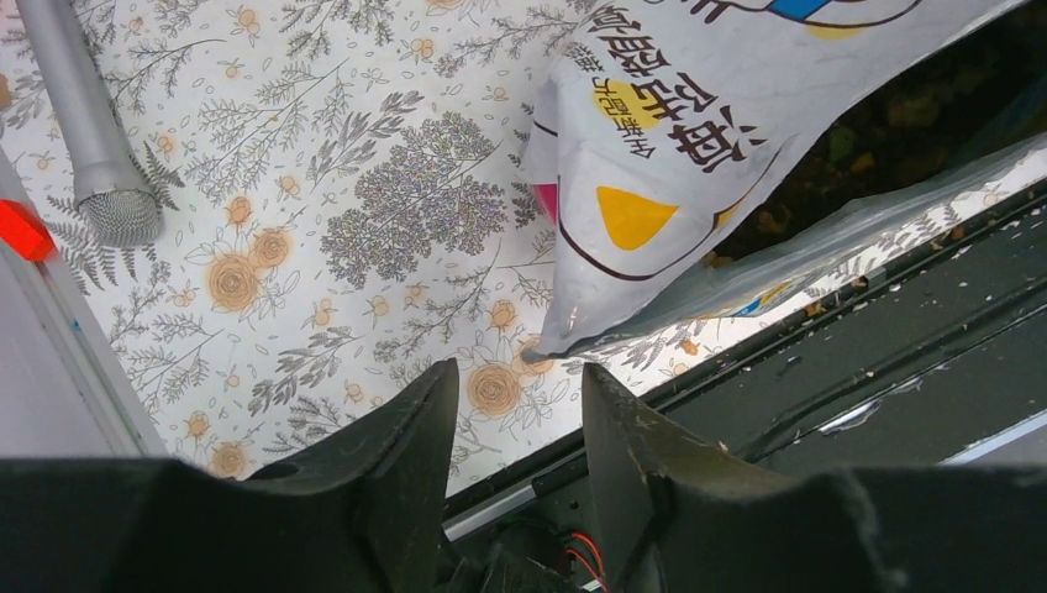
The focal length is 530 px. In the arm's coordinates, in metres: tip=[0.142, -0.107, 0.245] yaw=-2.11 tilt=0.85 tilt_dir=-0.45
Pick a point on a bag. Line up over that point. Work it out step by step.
Bag: at (695, 89)
Spot straight below the gripper: (555, 319)
Gap right in the image ≈ 0.058 m
Gap up in the image ≈ 0.093 m
Image right, in the arm's axes = (cos(yaw), sin(yaw)) = (cos(-2.11), sin(-2.11)) = (-0.513, -0.858)
Image up, in the arm's axes = (-sin(yaw), cos(yaw)) = (0.858, -0.513)
Move = gap right × image right + gap up × image up = 0.058 × (-0.513, -0.858) + 0.093 × (0.858, -0.513) = (0.050, -0.097) m
Target = tip + move = (0.142, -0.107) + (0.050, -0.097) = (0.192, -0.204) m
Length of the move = √(0.050² + (-0.097)²) = 0.109 m
Lined up to begin with (within 0.02 m)? 0.109 ≥ 0.02, so no
